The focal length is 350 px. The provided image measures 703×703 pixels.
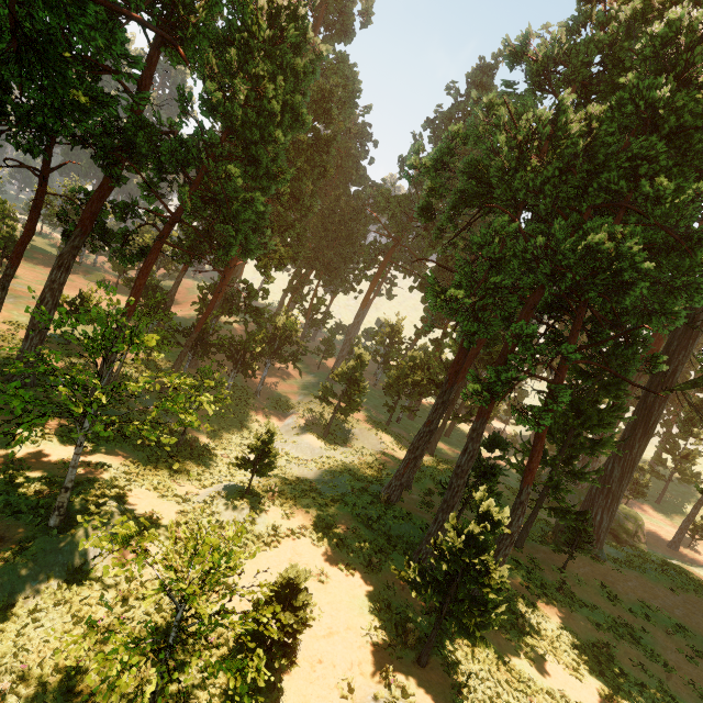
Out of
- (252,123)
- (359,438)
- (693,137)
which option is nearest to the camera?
(693,137)

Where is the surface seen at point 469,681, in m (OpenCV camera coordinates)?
(3.90, 10.89, 11.60)

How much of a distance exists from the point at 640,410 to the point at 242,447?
2853 centimetres

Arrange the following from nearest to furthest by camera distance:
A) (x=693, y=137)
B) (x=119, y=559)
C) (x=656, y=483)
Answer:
(x=119, y=559)
(x=693, y=137)
(x=656, y=483)

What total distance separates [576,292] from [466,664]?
15.0 m

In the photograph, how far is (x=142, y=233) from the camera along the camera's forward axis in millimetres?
64562

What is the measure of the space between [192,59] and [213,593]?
72.4 ft

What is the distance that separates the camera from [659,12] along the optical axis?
14016 millimetres

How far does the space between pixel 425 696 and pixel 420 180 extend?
43.3 metres

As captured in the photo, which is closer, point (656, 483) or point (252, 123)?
point (252, 123)

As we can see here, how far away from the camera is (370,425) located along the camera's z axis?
118ft

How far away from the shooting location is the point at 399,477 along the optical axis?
19953 millimetres

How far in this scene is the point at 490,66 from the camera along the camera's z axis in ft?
129

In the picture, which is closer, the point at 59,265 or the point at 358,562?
the point at 358,562

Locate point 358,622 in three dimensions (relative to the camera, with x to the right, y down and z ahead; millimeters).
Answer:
(255, 9671, 12555)

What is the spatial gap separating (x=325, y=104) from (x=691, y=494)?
2764 inches

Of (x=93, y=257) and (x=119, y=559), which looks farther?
(x=93, y=257)

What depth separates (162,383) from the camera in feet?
102

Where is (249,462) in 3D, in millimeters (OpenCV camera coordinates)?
(-4478, 4914, 15492)

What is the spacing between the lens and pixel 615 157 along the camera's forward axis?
1341 centimetres

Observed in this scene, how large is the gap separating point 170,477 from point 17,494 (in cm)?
589

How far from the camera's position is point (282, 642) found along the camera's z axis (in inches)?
367

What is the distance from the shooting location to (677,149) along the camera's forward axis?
523 inches
